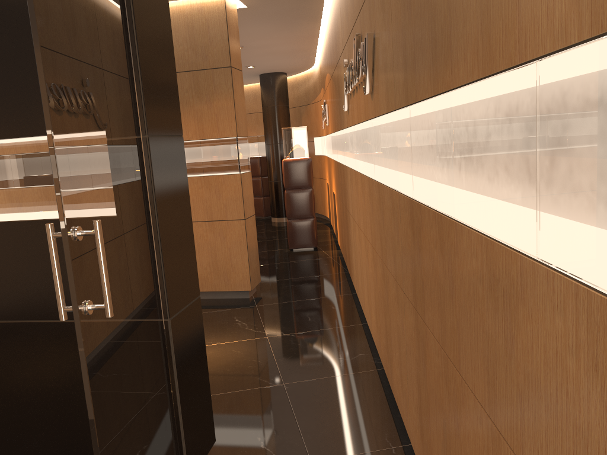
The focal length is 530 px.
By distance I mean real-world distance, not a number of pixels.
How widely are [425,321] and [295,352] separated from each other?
2.37 meters

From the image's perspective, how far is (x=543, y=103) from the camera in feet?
3.33

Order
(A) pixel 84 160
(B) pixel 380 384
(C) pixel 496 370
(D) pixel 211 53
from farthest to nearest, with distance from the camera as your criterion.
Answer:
(D) pixel 211 53
(B) pixel 380 384
(A) pixel 84 160
(C) pixel 496 370

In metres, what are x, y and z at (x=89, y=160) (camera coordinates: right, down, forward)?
(-0.73, -0.23, 1.80)

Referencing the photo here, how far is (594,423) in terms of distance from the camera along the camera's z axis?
2.96 feet

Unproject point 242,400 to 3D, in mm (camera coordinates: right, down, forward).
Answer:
(-425, 1201, 3642)

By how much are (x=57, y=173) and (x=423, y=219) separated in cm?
134

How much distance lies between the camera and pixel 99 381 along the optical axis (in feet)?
5.74

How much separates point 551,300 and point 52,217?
2.31 m

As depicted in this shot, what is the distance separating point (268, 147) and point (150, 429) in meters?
9.94

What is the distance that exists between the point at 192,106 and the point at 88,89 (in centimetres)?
409

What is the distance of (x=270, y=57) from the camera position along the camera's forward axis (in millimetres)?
9543

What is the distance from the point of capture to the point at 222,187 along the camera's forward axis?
589 centimetres

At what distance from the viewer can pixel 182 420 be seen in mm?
2629

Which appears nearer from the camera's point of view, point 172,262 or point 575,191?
point 575,191

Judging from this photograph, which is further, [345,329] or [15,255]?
[345,329]

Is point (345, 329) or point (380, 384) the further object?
point (345, 329)

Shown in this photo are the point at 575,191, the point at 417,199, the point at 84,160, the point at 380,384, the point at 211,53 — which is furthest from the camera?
the point at 211,53

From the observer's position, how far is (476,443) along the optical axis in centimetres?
161

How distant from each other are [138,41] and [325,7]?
466cm

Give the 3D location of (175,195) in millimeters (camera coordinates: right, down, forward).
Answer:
(-649, -163, 2657)

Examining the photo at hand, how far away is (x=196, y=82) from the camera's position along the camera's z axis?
226 inches

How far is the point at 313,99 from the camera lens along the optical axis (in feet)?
38.2
